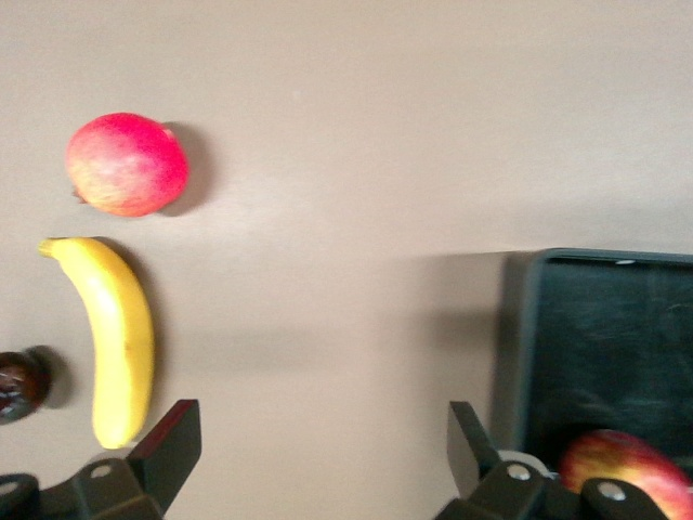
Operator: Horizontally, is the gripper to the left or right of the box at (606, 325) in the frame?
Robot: Left.
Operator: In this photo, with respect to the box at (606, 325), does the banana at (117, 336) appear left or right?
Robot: Left.
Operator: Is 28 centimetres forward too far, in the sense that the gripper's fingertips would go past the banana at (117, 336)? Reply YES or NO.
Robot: YES.
